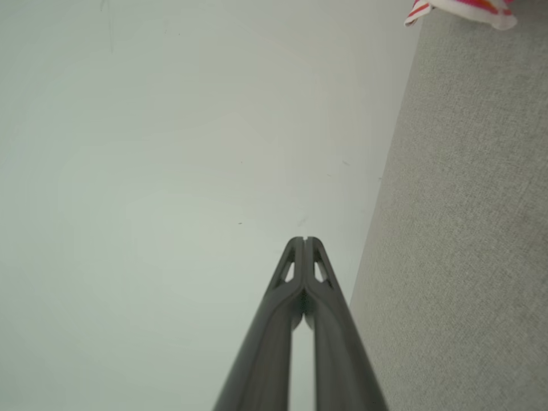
<question>Find the depth of the spot at (494,128). A rough figure will do.</question>
<answer>In camera coordinates, the spot at (494,128) has a depth of 16 centimeters.</answer>
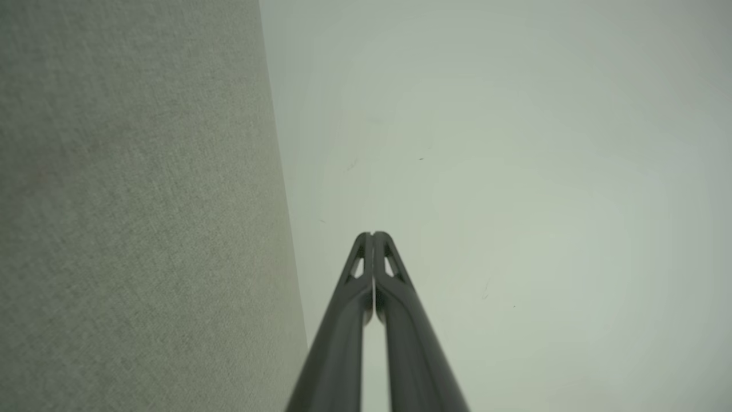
<question>Find the depth of the spot at (126,250). A rough figure will do.</question>
<answer>In camera coordinates, the spot at (126,250) has a depth of 12 centimeters.</answer>
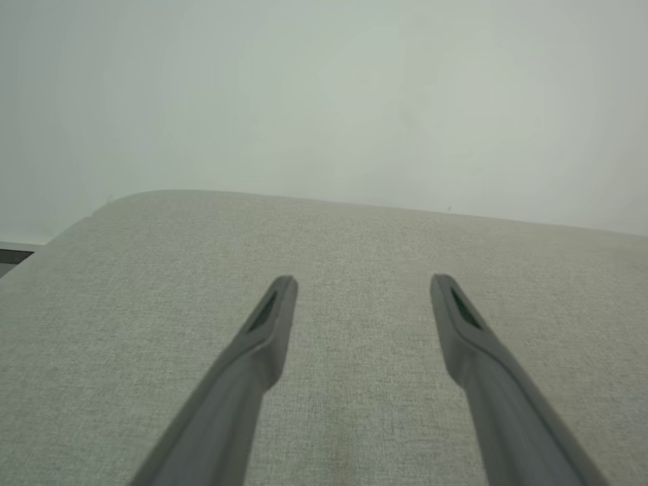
<question>Find the depth of the spot at (315,432). A rough figure will do.</question>
<answer>In camera coordinates, the spot at (315,432) has a depth of 19 centimeters.</answer>
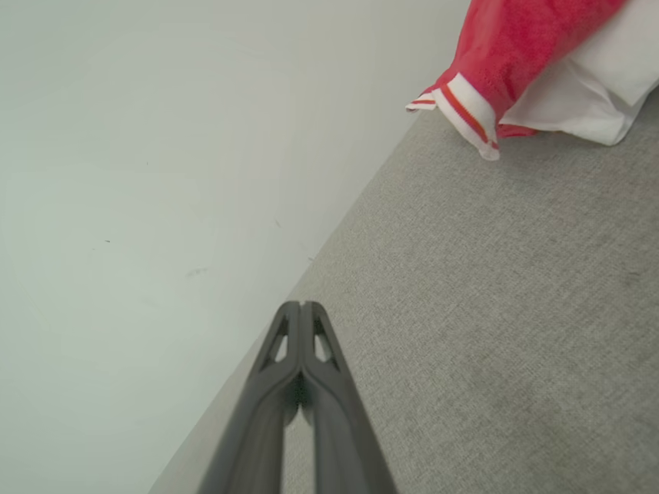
<question>Find the depth of the spot at (647,245). A rough figure will do.</question>
<answer>In camera coordinates, the spot at (647,245) has a depth of 15 centimeters.</answer>
